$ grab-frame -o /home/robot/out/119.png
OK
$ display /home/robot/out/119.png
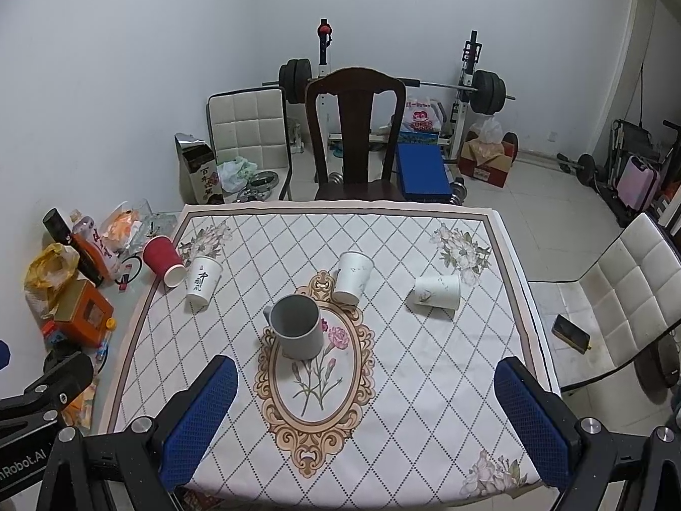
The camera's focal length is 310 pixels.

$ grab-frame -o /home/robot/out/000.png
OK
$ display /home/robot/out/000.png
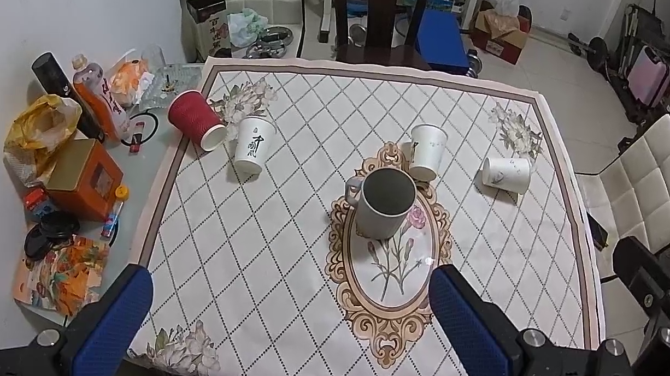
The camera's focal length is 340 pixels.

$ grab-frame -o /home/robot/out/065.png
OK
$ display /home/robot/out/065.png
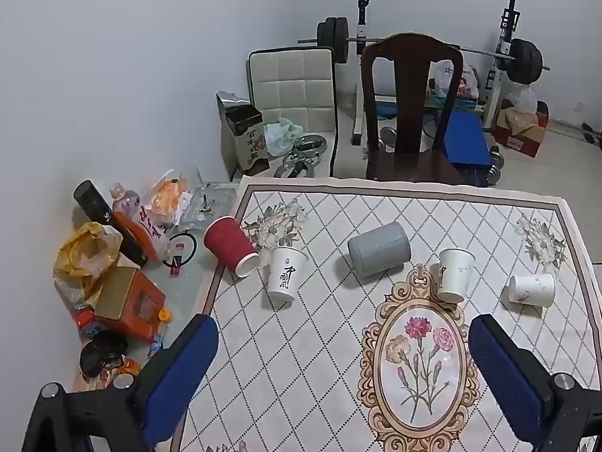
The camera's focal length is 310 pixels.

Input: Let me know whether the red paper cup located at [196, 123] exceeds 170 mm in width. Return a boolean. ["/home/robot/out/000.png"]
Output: False
